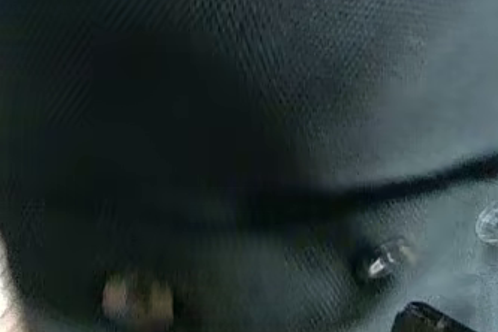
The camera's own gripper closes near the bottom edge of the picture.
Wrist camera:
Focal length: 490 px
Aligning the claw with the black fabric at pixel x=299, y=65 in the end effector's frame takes 1.8 cm right and 5.2 cm up.
